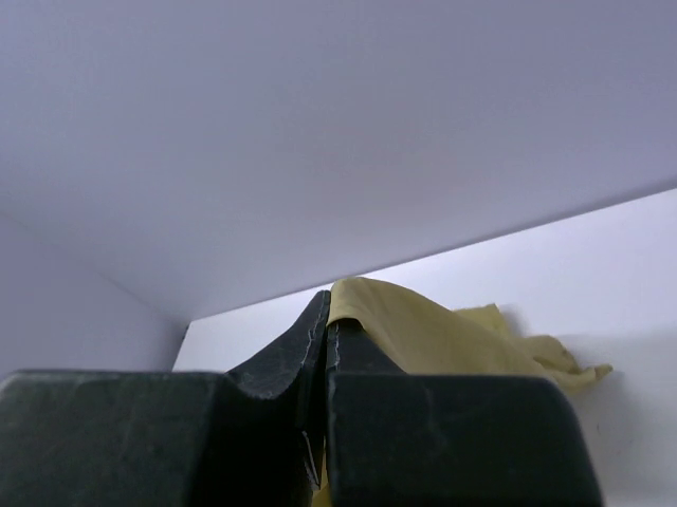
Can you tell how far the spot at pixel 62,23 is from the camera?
~49.0cm
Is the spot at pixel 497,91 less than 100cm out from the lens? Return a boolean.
true
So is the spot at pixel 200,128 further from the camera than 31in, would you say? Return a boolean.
false
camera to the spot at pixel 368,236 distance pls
~73.4cm
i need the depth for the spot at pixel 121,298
~94.8cm
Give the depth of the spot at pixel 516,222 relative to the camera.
~67.6cm
